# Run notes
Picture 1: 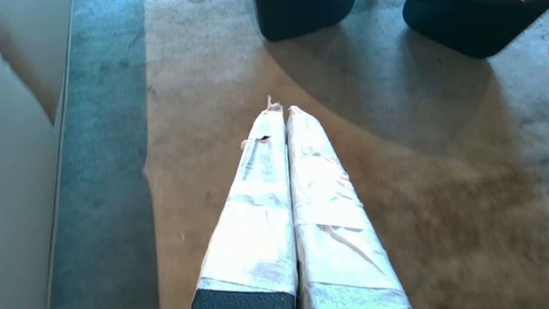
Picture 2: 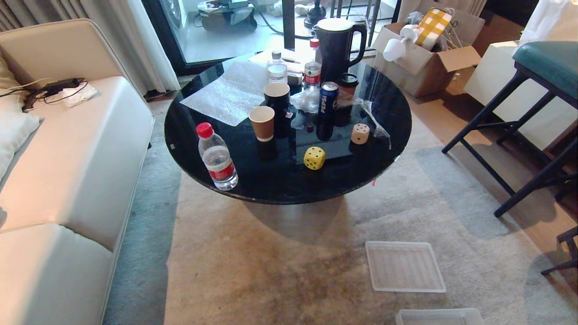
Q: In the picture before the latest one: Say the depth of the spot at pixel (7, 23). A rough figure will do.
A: 0.49 metres.
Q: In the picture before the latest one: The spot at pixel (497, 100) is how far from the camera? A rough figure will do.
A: 0.94 metres.
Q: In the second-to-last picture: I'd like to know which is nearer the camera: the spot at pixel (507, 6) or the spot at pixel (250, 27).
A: The spot at pixel (507, 6).
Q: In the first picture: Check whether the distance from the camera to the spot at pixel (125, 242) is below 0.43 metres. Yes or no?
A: No.
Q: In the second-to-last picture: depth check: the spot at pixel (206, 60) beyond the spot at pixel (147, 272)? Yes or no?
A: Yes.
